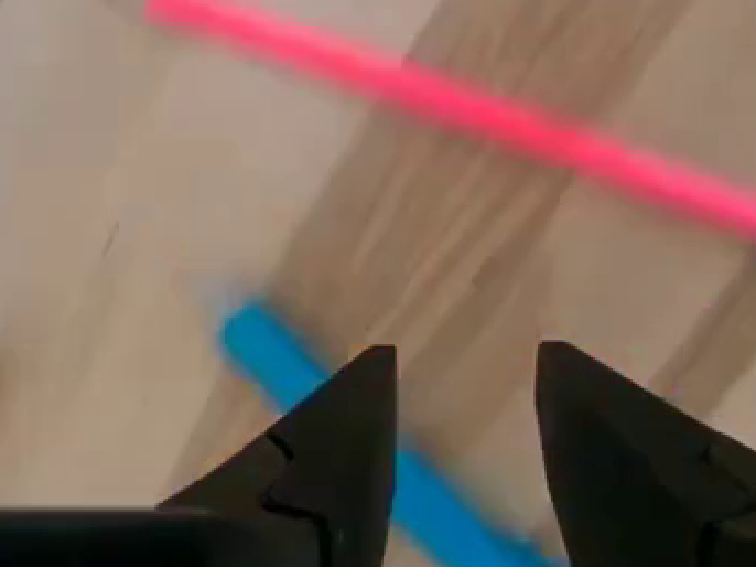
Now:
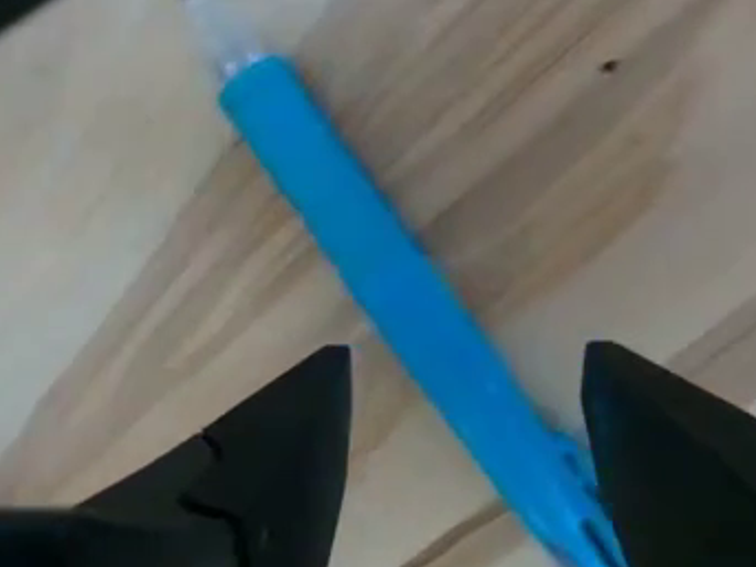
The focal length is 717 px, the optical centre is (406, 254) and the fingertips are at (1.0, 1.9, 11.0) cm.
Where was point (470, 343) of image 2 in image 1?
[428, 487]
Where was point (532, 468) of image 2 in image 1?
out of view
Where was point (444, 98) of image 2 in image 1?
[371, 313]
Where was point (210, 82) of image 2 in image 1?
[211, 328]
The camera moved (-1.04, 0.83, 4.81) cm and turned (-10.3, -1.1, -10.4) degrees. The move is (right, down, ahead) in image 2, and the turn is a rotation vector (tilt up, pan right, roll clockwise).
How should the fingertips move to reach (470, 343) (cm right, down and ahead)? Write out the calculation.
In image 1: (428, 487)
Lens distortion: small
Without the rotation = (428, 487) rotated by (10.3, 1.1, 10.4) degrees = (411, 353)
Disparity in x = 411 - 470 = -59 px
Pixels from centre = 411 - 406 = 5 px
Depth = (focal length · move right - pixels from centre · move ahead) / disparity = (717 · (-1.04) - 5 · 4.81) / (-59) = (-745.68 - 24.05) / (-59) = -769.73 / (-59) = 13.0 cm
Right of the camera = (x - centre x) · depth / focal length = (470 - 406) · 13.0 / 717 = 1.2 cm
Down from the camera = (y - centre y) · depth / focal length = (343 - 254) · 13.0 / 717 = 1.6 cm
From the fingertips = (right, down, depth) - fingertips = (1.2, 1.6, 13.0) - (1.0, 1.9, 11.0) = (0.2, -0.3, 2.0) cm
Would the fingertips close on that exact spot? no
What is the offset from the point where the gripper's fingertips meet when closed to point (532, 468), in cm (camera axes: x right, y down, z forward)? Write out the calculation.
In image 1: out of view, so can't triangulate
Depth ≈ 12.8 cm
Right of the camera = (x - centre x) · depth / focal length = (532 - 406) · 12.8 / 717 = 2.2 cm
Down from the camera = (y - centre y) · depth / focal length = (468 - 254) · 12.8 / 717 = 3.8 cm
From the fingertips = (right, down, depth) - fingertips = (2.2, 3.8, 12.8) - (1.0, 1.9, 11.0) = (1.2, 1.9, 1.8) cm
Would the fingertips close on that exact spot? no
